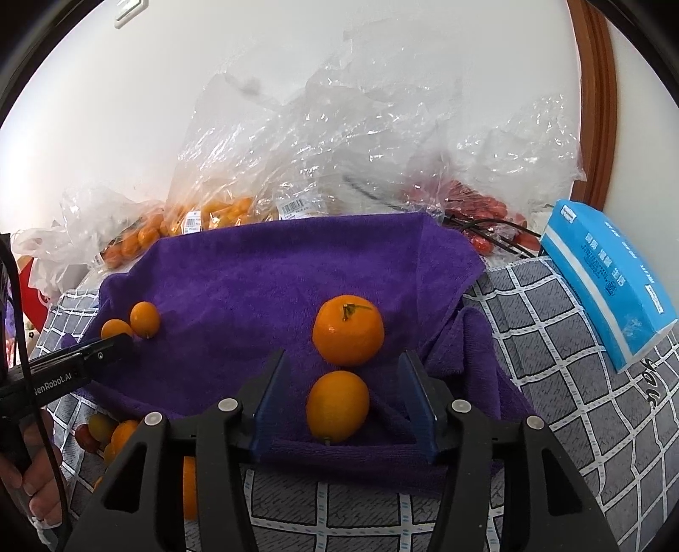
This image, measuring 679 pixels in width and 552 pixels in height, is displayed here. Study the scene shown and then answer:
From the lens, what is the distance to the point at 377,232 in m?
0.239

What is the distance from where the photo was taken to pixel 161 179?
364 mm

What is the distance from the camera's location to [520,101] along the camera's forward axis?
25.3 cm

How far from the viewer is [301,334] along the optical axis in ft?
0.605

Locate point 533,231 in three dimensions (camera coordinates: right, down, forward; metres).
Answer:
(0.223, -0.068, 0.245)

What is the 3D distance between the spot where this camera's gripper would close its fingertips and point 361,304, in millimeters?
36

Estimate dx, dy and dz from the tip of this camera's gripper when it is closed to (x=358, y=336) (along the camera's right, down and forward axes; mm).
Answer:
(6, -11, 12)

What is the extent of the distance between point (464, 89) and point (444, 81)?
7.69 inches

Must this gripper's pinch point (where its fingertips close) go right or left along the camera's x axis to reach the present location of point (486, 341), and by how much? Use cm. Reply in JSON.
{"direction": "right", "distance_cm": 7.7}

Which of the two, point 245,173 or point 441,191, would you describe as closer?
point 441,191

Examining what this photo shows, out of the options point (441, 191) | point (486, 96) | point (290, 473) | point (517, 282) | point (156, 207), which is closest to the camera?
point (290, 473)

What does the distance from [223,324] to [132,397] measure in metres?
0.107

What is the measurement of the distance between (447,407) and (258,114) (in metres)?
0.355

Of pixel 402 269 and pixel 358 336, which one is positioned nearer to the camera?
pixel 358 336

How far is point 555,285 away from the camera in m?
0.173

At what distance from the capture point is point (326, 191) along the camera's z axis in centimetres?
24.9

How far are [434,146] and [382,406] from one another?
20.6 cm

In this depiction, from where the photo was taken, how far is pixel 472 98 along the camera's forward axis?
26.9 cm

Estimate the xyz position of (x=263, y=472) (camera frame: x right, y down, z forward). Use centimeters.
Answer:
(-4.5, 10.2, 11.4)

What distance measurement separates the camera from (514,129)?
25.7cm

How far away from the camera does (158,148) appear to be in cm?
32.5

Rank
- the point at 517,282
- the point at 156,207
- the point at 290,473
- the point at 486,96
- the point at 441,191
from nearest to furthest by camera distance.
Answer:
the point at 290,473
the point at 517,282
the point at 441,191
the point at 486,96
the point at 156,207

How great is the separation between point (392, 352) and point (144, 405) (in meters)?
0.164

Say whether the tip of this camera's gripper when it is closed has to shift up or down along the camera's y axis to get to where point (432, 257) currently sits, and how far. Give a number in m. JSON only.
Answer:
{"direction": "up", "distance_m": 0.062}

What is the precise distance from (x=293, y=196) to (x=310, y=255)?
69 mm

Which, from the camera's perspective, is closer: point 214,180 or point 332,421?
point 332,421

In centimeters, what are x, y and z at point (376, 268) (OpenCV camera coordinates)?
(2.8, -1.8, 23.0)
